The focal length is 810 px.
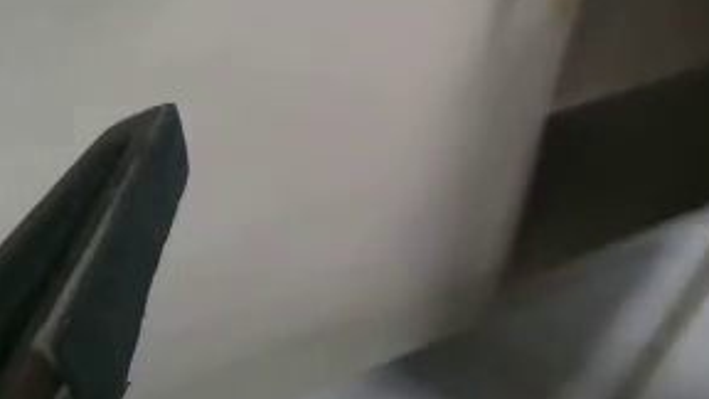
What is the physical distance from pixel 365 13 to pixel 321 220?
0.620ft

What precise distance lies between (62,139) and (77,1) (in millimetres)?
90

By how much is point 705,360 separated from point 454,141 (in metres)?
0.555

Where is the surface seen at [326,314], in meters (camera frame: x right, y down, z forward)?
(-0.024, 0.101, 0.718)

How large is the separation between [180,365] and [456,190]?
0.272 m

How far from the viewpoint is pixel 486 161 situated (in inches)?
24.73

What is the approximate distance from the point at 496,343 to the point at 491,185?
34.0 cm

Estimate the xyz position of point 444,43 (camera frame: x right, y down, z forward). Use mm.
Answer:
(58, -100, 506)

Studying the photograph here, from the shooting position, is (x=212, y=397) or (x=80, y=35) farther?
(x=212, y=397)

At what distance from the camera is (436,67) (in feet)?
1.709

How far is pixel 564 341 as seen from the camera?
3.123 ft

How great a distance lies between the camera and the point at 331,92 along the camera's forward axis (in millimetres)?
500

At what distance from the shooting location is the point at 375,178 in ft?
1.926

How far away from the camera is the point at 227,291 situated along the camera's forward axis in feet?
2.035

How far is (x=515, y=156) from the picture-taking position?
2.125 feet

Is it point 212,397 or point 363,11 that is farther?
point 212,397

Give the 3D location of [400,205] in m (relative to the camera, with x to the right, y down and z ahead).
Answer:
(0.036, 0.005, 0.631)

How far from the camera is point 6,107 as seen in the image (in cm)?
41.3

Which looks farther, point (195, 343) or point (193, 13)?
point (195, 343)

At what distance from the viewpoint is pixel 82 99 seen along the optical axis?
42.8 centimetres

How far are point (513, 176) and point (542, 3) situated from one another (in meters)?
0.194
